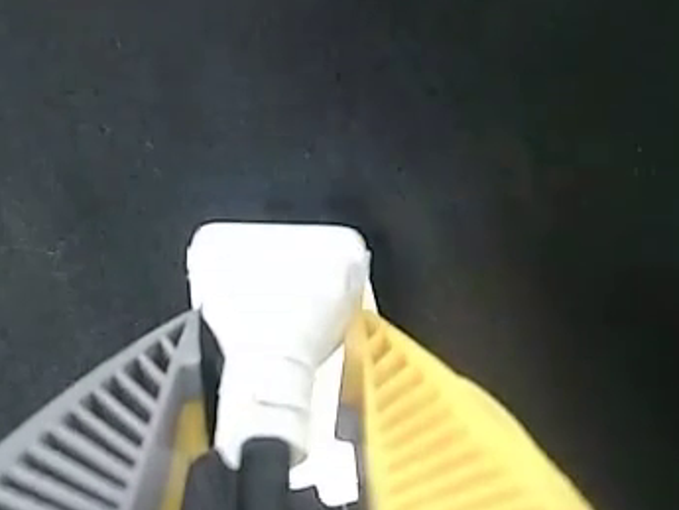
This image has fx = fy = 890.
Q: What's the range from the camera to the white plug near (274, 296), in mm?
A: Roughly 124 mm
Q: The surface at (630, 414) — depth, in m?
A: Roughly 0.205 m
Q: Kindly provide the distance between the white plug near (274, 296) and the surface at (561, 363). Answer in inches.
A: Roughly 3.9 in
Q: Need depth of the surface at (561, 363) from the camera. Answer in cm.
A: Roughly 20.3 cm
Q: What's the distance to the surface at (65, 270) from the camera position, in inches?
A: Roughly 8.0 in
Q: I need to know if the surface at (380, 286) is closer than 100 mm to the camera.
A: No
